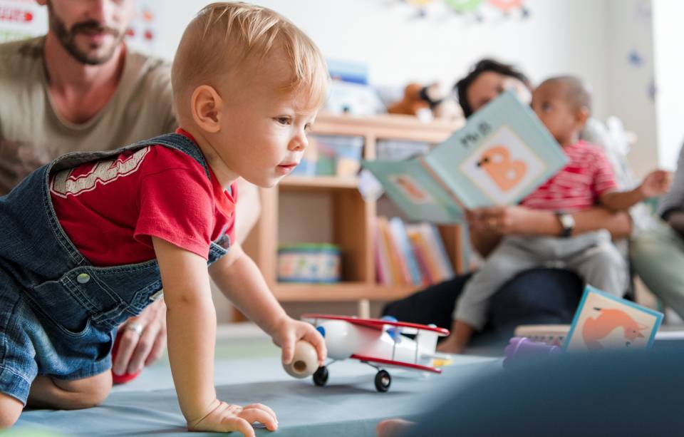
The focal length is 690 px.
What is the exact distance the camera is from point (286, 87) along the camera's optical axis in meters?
0.69

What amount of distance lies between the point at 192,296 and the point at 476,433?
384 mm

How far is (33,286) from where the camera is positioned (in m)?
0.72

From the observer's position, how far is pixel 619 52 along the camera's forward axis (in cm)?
295

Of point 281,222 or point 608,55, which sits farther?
point 608,55

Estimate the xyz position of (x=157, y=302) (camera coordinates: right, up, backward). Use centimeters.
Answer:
(-28, -13, -103)

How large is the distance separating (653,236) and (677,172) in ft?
0.60

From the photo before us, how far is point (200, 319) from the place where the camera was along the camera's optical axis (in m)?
0.63

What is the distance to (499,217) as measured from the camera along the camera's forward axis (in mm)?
1558

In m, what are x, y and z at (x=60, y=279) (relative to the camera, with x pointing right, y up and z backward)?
(-0.29, -0.06, -0.71)

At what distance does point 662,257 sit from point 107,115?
1280 mm

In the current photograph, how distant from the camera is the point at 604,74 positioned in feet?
9.84

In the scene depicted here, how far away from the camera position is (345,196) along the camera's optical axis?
2484 millimetres

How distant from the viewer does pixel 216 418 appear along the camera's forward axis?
2.03ft

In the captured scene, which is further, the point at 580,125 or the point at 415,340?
the point at 580,125

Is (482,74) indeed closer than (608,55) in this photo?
Yes

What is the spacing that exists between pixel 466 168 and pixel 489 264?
261 millimetres

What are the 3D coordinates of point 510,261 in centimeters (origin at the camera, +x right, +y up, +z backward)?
(39, -10, -161)

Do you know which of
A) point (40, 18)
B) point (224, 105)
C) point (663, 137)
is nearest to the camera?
point (224, 105)

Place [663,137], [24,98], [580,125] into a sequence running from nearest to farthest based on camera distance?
[24,98] < [580,125] < [663,137]

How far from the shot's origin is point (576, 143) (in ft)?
5.74

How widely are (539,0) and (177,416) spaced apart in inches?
106

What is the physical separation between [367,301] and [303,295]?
0.84 ft
